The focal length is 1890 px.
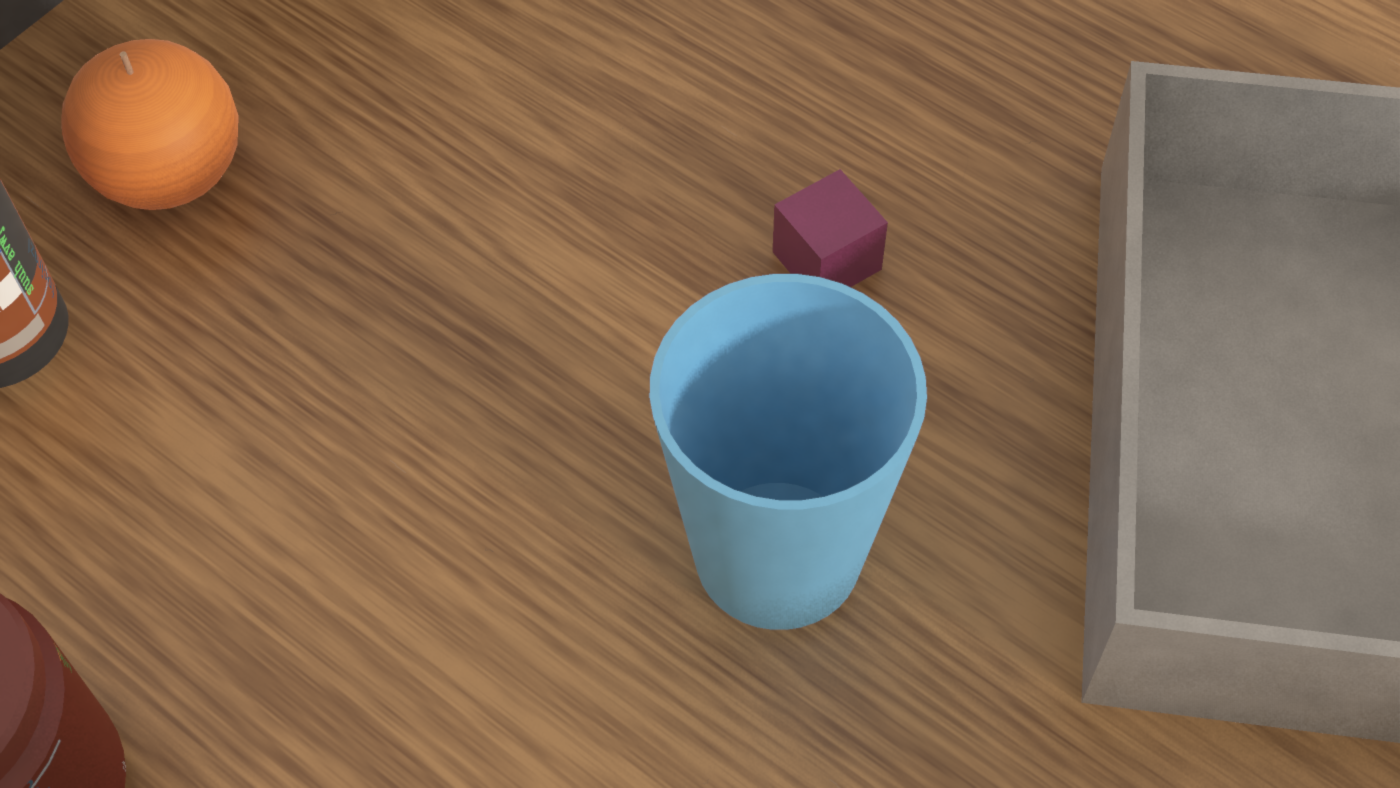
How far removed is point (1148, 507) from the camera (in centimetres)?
67.5

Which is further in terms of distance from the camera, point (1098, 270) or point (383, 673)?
point (1098, 270)

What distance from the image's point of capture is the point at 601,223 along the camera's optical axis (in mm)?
747

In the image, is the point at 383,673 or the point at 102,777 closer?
the point at 102,777

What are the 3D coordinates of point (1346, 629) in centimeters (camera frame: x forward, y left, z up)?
(65.0, -22.3, -8.1)

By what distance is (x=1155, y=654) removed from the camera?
600 mm

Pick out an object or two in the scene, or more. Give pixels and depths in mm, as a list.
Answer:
- cup (785, 431): 656 mm

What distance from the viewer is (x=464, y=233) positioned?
0.745m

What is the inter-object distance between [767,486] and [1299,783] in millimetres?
206

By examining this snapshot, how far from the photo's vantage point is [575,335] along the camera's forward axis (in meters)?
0.719

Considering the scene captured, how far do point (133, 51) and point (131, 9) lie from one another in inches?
4.02

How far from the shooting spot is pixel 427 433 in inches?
27.45

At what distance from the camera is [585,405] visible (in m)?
0.703

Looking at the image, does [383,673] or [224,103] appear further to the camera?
[224,103]

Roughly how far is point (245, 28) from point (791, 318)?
0.323 metres

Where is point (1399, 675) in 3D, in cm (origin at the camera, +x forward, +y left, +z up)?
(58.8, -21.8, -8.8)

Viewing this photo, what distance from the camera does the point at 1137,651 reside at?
0.600m
